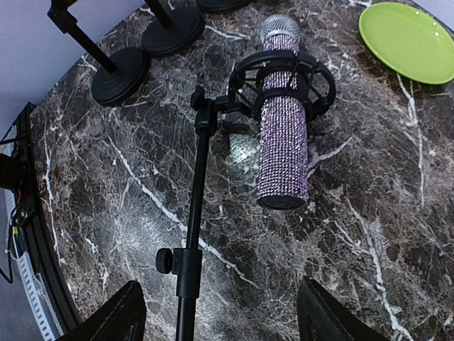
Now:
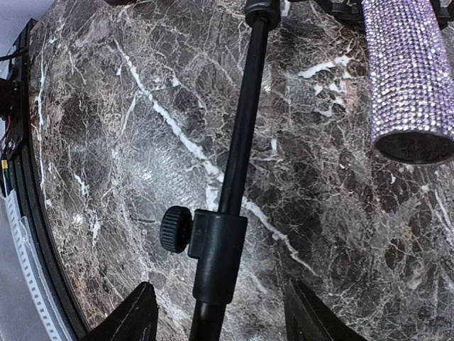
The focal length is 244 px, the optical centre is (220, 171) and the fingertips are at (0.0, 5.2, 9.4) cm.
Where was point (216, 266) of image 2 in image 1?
[187, 275]
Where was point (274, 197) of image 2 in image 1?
[224, 241]
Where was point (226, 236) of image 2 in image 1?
[191, 259]
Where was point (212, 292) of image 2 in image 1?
[186, 290]
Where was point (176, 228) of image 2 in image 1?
[164, 260]
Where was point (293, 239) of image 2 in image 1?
[239, 266]
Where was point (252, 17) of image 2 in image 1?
[199, 130]
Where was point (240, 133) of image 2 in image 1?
[195, 200]
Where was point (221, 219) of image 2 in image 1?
[188, 251]
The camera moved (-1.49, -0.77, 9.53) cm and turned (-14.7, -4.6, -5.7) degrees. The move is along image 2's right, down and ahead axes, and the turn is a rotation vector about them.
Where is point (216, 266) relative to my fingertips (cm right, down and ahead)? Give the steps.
Match in image 1: (187, 275)
Lens distortion: too large to triangulate
Depth: about 9.5 cm
Right of the camera: about -0.2 cm
Down from the camera: about 3.9 cm
From the fingertips = (right, down, depth) - fingertips = (-0.2, 3.9, 9.5) - (0.0, 5.2, 9.4) = (-0.2, -1.3, 0.1) cm
Would closing now pinch that exact spot? maybe
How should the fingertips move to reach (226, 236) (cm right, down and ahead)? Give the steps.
Match in image 1: (191, 259)
Lens distortion: too large to triangulate
Depth: about 9.7 cm
Right of the camera = (x - centre x) * depth / focal length = (226 - 220) * 9.7 / 244 = 0.2 cm
Down from the camera = (y - centre y) * depth / focal length = (236 - 171) * 9.7 / 244 = 2.6 cm
From the fingertips = (right, down, depth) - fingertips = (0.2, 2.6, 9.7) - (0.0, 5.2, 9.4) = (0.2, -2.6, 0.3) cm
Would closing now pinch that exact spot? no
